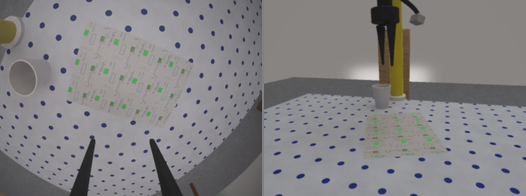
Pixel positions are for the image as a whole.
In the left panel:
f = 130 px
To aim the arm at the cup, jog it 226 mm left and 48 mm up.
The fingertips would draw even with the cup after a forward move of 154 mm.
